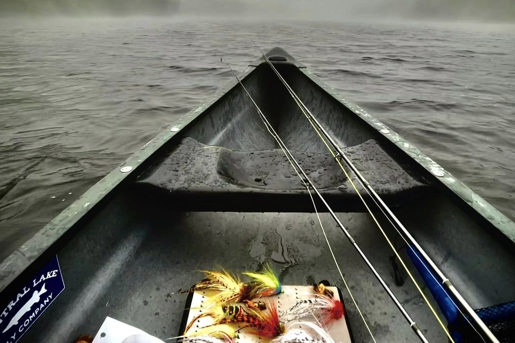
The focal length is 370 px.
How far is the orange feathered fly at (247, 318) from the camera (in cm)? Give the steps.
Opposite edges: (205, 314), (280, 321)
True span ≈ 10.8 cm
Span in pixels = √((280 − 205)² + (321 − 314)²) = 75 px
Depth = focal length × true span ÷ span in pixels = 370 × 10.8 ÷ 75 = 53.3 cm
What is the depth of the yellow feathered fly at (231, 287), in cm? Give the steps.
Opposite edges: (180, 292), (281, 283)
True span ≈ 15.9 cm
Span in pixels = √((281 − 180)² + (292 − 283)²) = 101 px
Depth = focal length × true span ÷ span in pixels = 370 × 15.9 ÷ 101 = 58.2 cm
